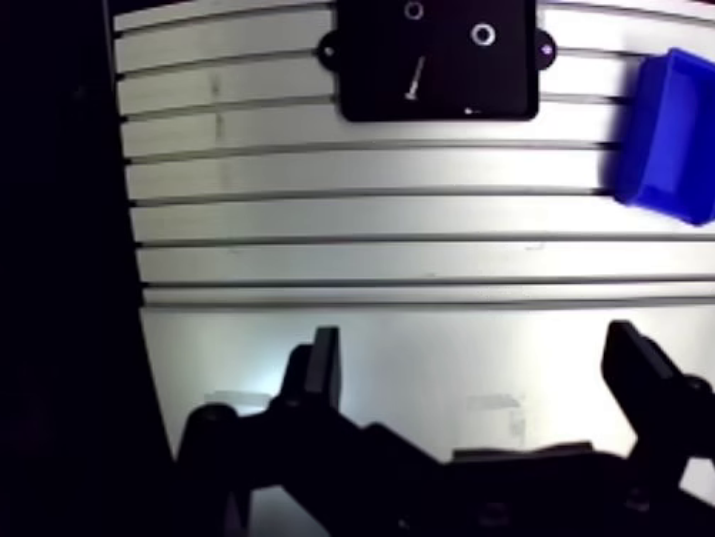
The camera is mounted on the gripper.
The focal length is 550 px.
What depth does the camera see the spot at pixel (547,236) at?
approximately 0.57 metres
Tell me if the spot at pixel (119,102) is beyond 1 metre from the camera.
nope
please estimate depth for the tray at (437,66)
approximately 0.52 metres
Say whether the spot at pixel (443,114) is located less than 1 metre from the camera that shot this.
yep
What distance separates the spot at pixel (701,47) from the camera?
approximately 0.48 metres
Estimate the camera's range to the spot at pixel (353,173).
approximately 0.57 metres
